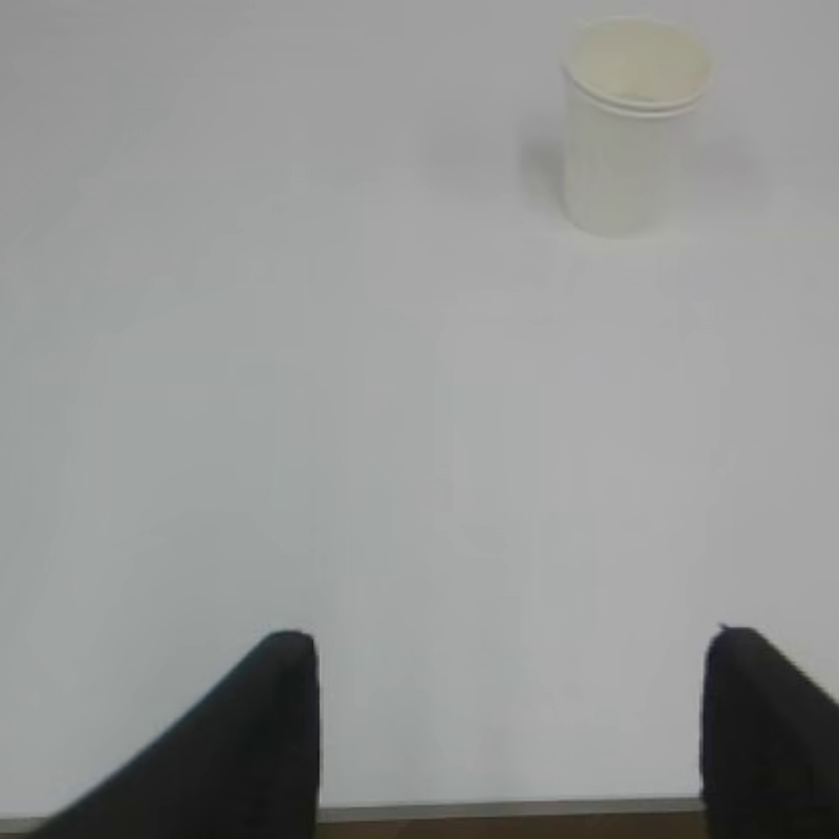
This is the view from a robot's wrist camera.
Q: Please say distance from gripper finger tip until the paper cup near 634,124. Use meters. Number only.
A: 0.386
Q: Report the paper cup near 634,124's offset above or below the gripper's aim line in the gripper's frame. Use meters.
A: 0.048 up
